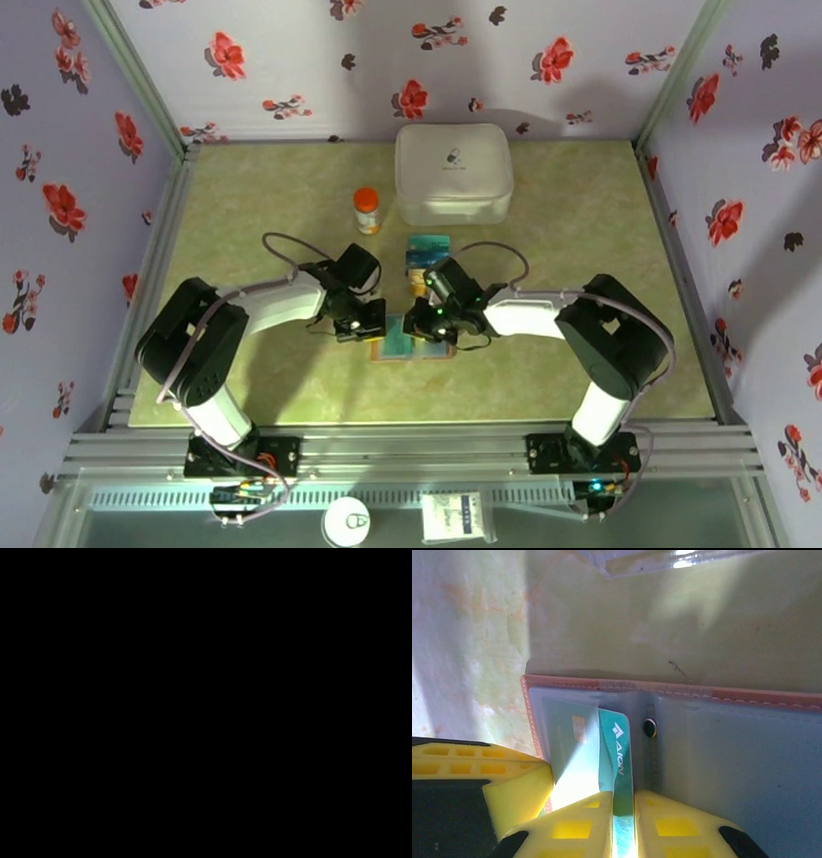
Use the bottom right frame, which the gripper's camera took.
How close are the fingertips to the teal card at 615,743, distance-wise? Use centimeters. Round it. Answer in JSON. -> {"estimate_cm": 2}
